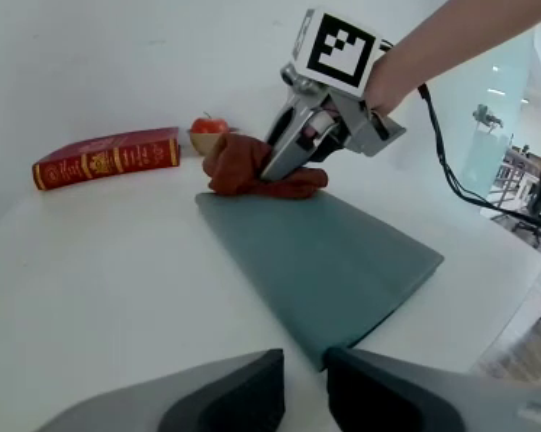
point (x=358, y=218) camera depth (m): 0.203
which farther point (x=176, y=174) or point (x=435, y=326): point (x=176, y=174)
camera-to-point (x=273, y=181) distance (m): 0.261
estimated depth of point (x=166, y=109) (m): 0.487
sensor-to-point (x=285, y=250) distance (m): 0.158
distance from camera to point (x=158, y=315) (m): 0.125
